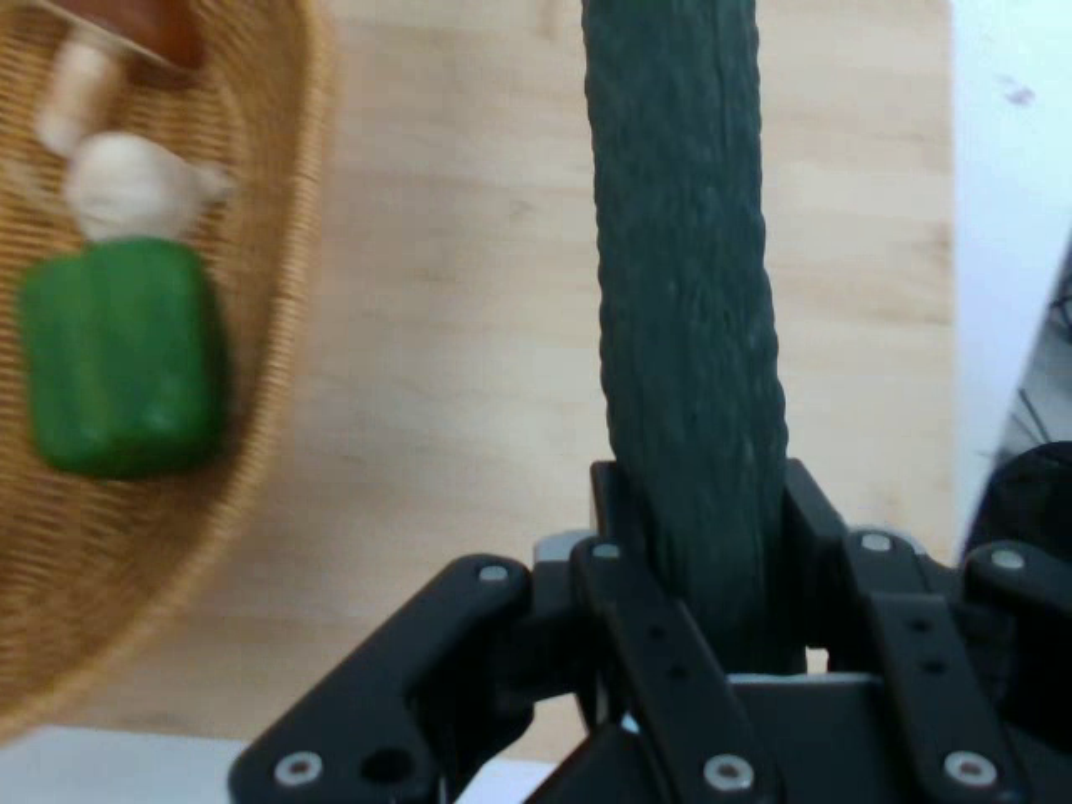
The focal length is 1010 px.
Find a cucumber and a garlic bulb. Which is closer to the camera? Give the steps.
Cucumber: at (687, 320), depth ≈ 16.8 cm
Garlic bulb: at (126, 183), depth ≈ 38.1 cm
Depths: 16.8 < 38.1
Answer: cucumber
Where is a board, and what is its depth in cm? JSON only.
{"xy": [454, 371], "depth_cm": 41.9}
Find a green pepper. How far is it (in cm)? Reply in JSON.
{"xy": [123, 352], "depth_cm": 34.4}
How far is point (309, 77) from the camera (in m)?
0.370
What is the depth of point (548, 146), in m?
0.450
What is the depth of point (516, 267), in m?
0.433
